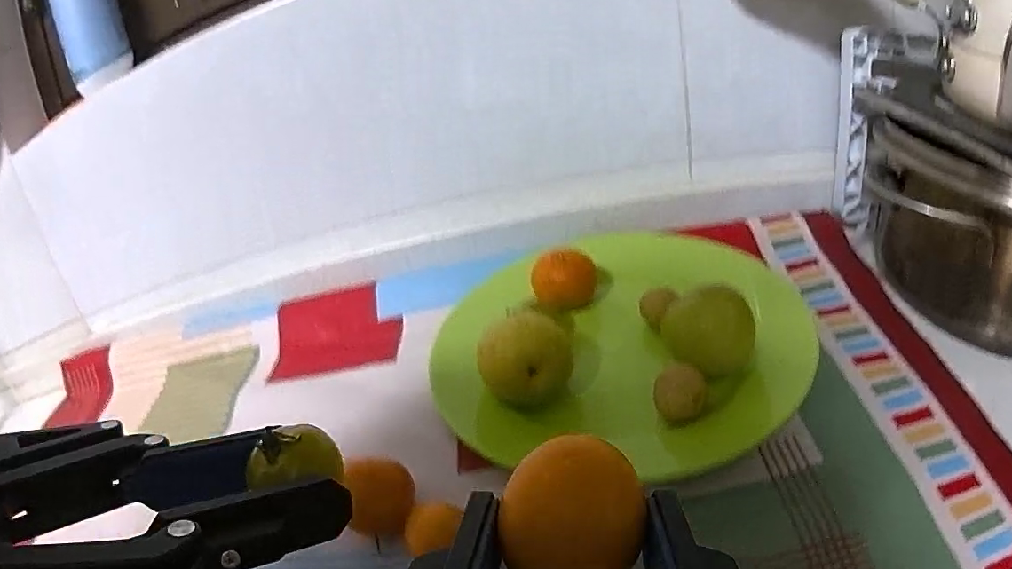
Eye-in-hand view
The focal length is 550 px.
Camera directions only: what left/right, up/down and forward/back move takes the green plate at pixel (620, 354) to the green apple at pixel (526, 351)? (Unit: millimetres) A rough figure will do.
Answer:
50 mm to the left, 1 mm up and 48 mm back.
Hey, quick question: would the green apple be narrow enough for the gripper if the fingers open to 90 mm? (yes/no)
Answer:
Yes.
